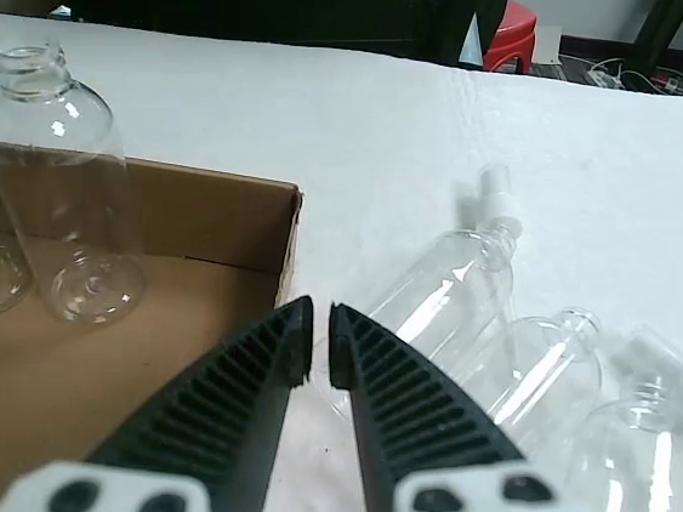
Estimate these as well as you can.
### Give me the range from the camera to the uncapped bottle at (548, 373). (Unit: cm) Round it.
25

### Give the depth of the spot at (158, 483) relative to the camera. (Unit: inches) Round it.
3

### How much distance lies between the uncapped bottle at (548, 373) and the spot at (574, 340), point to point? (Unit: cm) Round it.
3

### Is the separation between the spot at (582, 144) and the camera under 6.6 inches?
no

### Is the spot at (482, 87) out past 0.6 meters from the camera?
no

